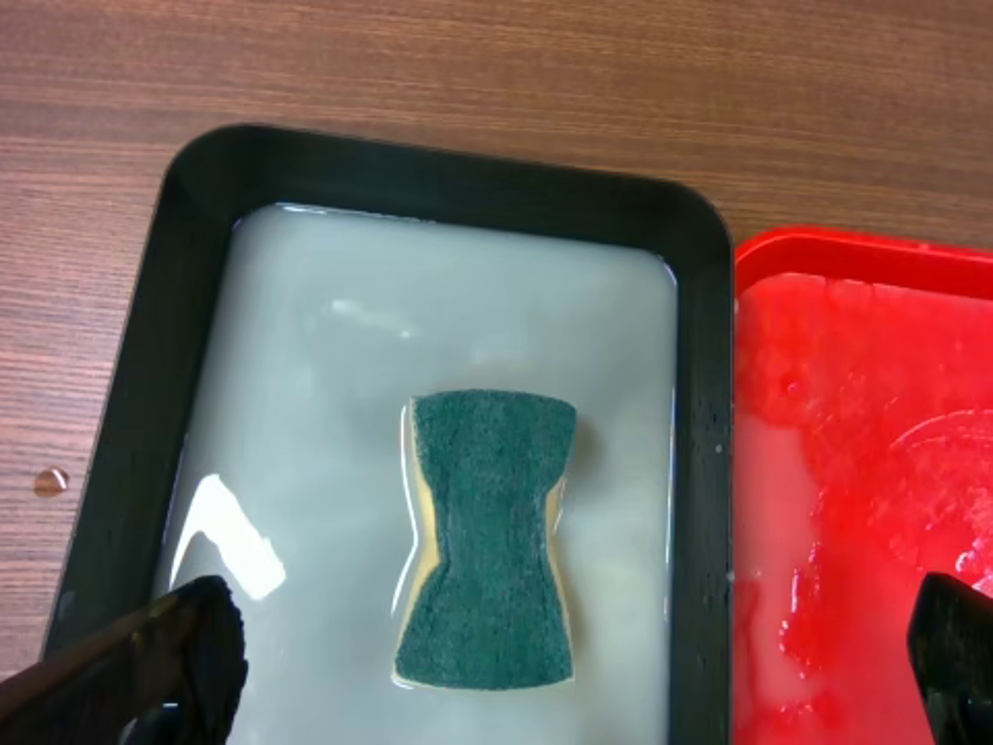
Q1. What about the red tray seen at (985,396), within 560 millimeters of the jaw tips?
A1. Yes.

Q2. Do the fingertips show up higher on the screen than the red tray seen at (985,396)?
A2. No.

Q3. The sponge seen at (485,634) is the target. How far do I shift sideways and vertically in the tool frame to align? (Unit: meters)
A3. 0.026 to the left, 0.083 down

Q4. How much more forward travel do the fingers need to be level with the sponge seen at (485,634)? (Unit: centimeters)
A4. 7.2

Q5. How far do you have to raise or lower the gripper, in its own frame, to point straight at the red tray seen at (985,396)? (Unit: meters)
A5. 0.057 down

